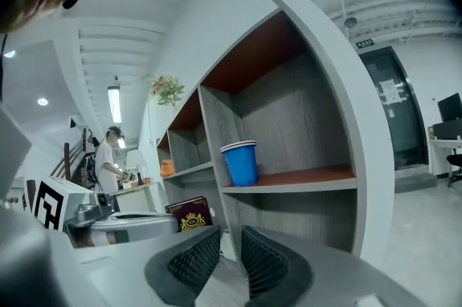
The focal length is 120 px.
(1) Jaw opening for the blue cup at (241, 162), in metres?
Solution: 0.059m
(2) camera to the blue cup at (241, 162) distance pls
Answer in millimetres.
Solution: 227mm
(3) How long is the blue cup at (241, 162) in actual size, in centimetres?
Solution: 8.8cm
